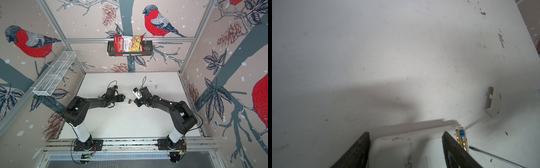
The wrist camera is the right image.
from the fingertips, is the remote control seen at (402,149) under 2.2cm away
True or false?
true

